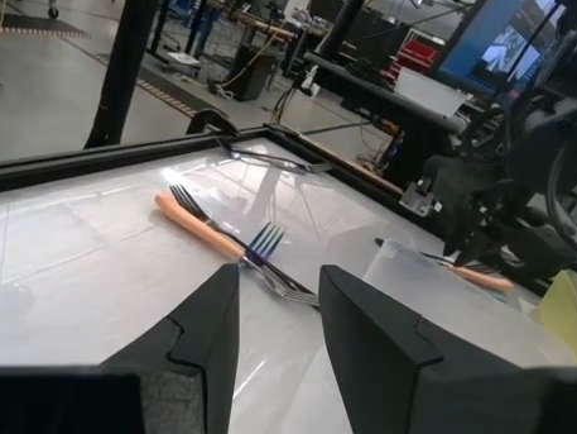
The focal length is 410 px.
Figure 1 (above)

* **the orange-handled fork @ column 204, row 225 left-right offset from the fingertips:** 5.3 cm left
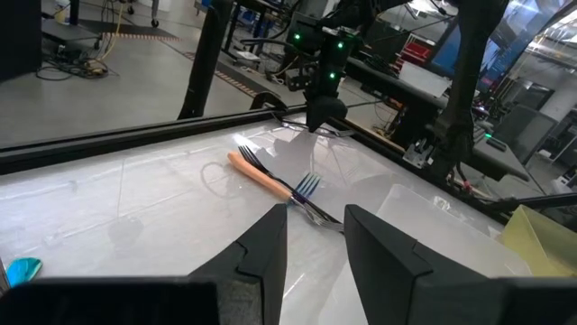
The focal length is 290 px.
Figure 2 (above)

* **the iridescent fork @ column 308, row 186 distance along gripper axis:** 30.2 cm
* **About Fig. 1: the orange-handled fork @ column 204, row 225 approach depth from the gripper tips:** 28.7 cm
